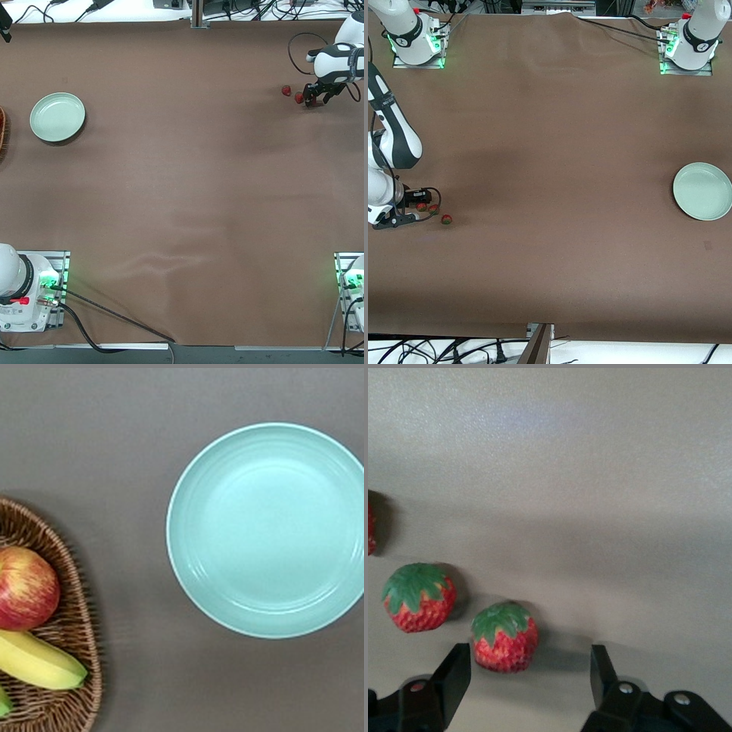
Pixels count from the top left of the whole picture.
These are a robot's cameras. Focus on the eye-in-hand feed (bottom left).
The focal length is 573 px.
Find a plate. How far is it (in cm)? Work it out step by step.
Position in the image: (277, 527)
Endpoints: (275, 423), (275, 638)
Size in pixels = 638 − 423 = 215 px
Physical size ≈ 19.7 cm
Distance from the camera = focal length × physical size / size in pixels = 573 × 19.7 / 215 = 52.5 cm
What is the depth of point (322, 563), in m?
0.54
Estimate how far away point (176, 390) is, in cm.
51.6
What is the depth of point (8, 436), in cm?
52.5
